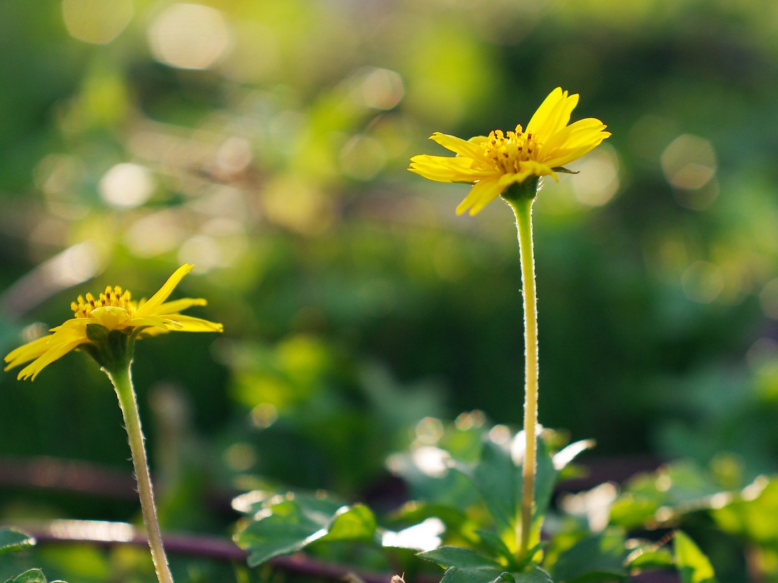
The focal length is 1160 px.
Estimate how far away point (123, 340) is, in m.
0.134
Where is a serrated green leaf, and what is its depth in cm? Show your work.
Location: (302, 526)
Edges: (235, 537), (373, 515)
Size in pixels = √((373 − 235)² + (537 − 515)²) = 140 px
Actual size ≈ 1.7 cm
Distance = focal length × actual size ÷ size in pixels = 1160 × 1.7 ÷ 140 = 14.1 cm
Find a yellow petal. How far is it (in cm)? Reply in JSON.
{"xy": [447, 169], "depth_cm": 13.4}
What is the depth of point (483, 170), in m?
0.136
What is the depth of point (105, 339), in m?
0.133
